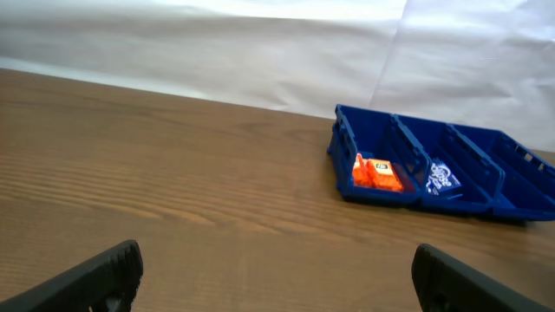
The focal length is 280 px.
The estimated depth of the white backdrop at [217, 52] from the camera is 22 in.
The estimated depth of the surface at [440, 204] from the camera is 15 in.
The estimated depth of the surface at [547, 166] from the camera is 15 in.
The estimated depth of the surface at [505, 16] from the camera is 20 in.
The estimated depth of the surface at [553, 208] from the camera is 15 in.
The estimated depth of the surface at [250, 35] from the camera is 21 in.
